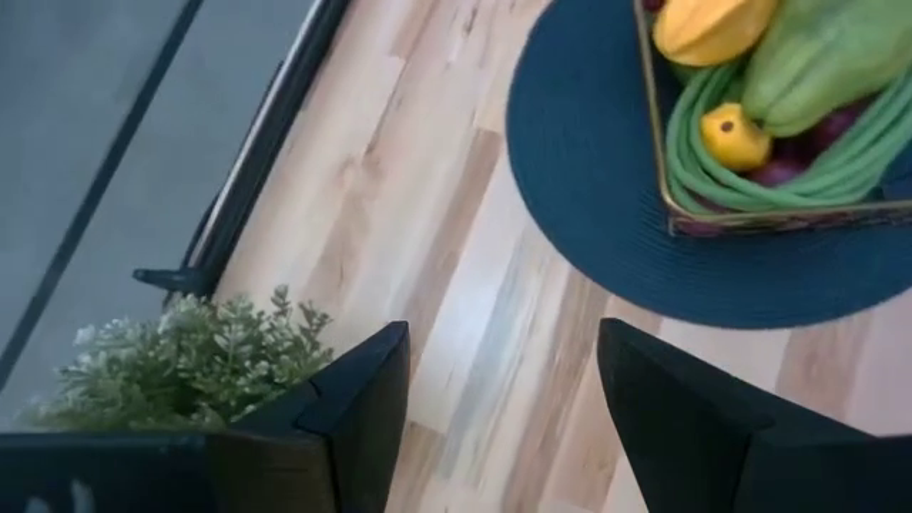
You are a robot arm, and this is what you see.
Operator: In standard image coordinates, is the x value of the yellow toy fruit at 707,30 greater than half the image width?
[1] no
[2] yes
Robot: 2
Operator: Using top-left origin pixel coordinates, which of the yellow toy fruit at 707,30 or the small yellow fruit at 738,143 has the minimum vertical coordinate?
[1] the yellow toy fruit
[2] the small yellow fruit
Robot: 1
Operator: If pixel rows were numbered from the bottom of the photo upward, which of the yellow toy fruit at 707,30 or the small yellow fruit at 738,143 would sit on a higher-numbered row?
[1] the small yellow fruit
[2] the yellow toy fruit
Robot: 2
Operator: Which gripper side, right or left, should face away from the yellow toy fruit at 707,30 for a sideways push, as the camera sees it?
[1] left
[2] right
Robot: 1
